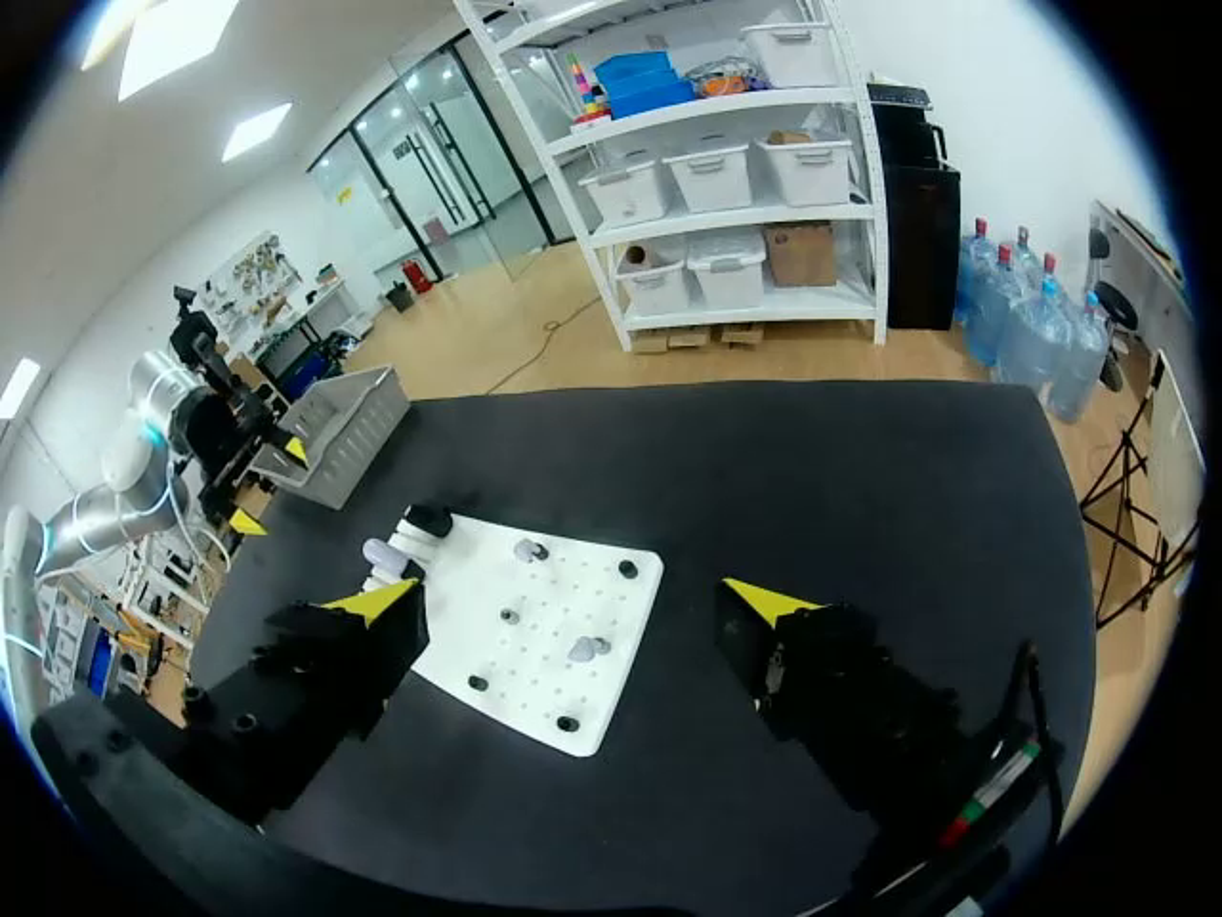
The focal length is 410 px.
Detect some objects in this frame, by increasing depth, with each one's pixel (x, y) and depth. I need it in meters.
1. white pegboard: [541, 635]; 0.277 m
2. gray plastic basket: [306, 402]; 0.708 m
3. white storage bin: [814, 172]; 0.902 m
4. white storage bin: [711, 176]; 1.094 m
5. white metal shelf: [768, 209]; 1.097 m
6. white storage bin: [632, 190]; 1.255 m
7. white metal shelf: [844, 298]; 1.295 m
8. brown cardboard box: [799, 255]; 1.307 m
9. white storage bin: [726, 264]; 1.332 m
10. white storage bin: [661, 289]; 1.542 m

